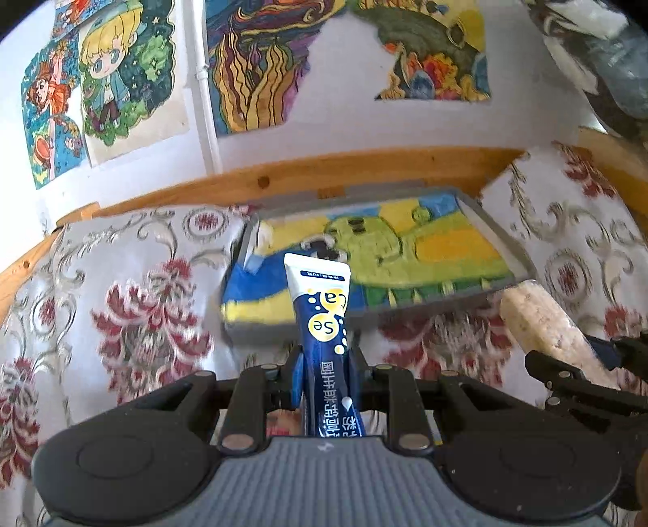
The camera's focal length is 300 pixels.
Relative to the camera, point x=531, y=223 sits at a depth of 34.2 cm.
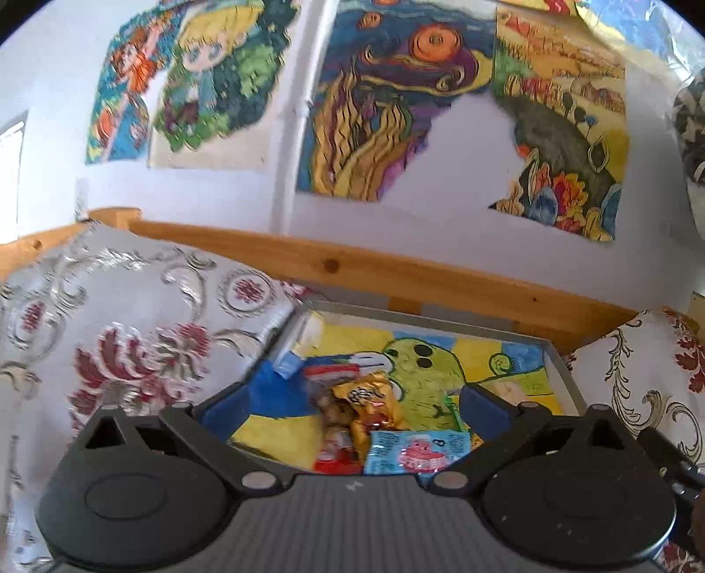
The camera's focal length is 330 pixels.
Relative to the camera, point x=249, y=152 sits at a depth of 46.7 cm.
